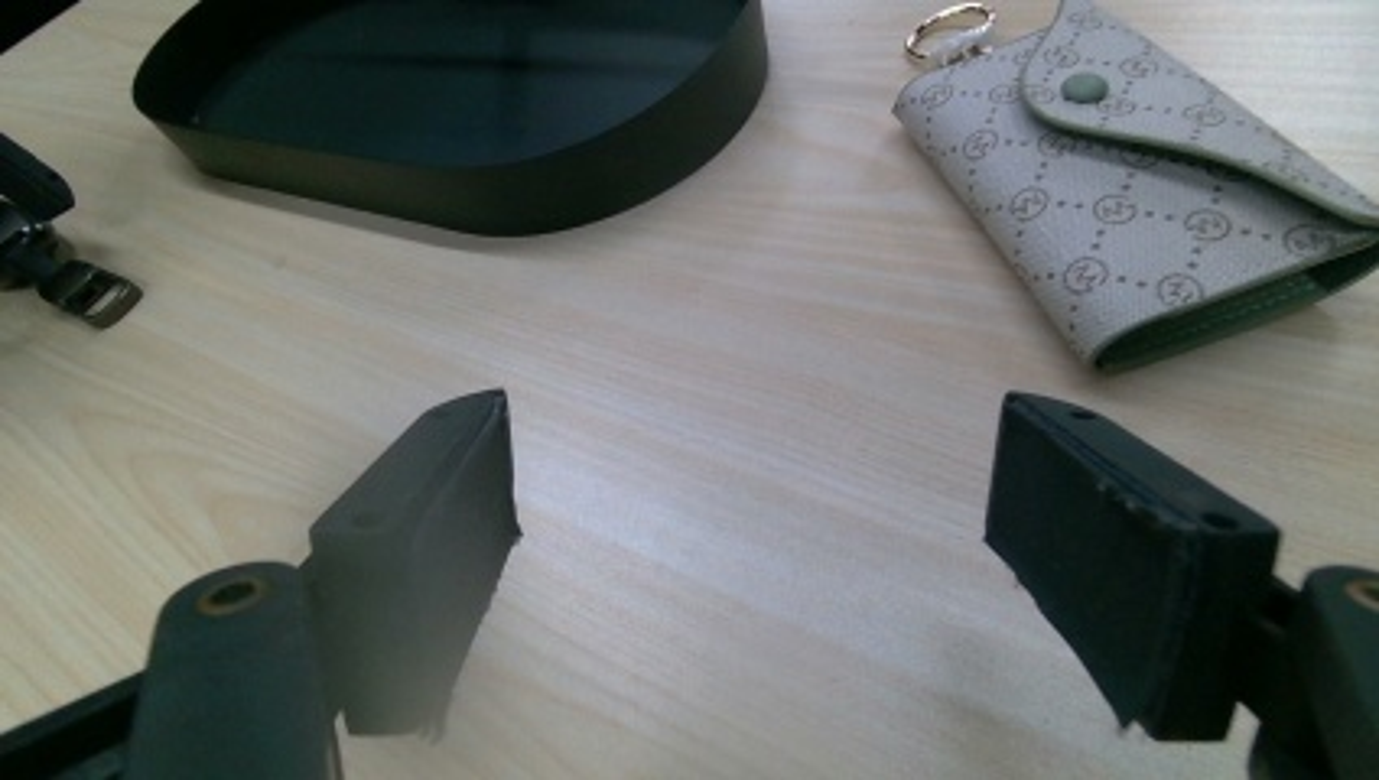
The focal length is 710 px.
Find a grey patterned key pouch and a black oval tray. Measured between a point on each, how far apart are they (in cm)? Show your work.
Grey patterned key pouch: at (1169, 222), depth ≈ 15.3 cm
Black oval tray: at (499, 118), depth ≈ 27.4 cm
Offset across the image ≈ 19.1 cm
Depth offset = 27.4 - 15.3 = 12.1 cm
Distance = sqrt(offset across the image^2 + depth offset^2) = sqrt(19.1^2 + 12.1^2) = 22.6 cm
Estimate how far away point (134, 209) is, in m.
0.307
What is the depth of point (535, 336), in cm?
20.7
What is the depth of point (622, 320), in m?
0.203
